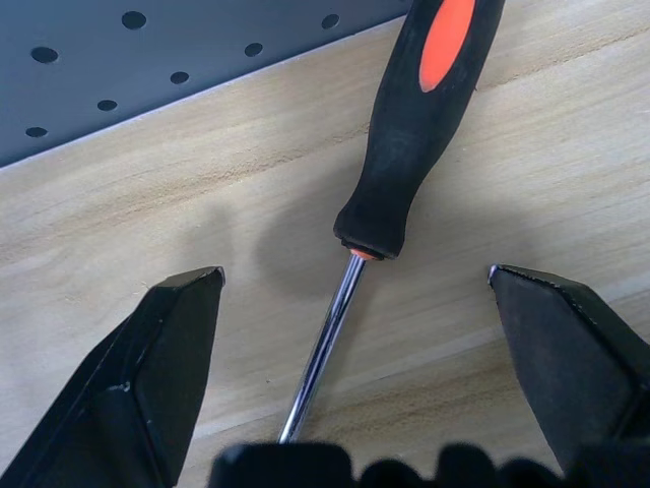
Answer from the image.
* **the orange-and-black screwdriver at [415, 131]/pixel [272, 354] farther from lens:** pixel [272, 354]
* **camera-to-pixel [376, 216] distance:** 102 mm
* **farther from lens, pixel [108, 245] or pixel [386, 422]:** pixel [108, 245]
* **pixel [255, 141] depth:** 133 mm
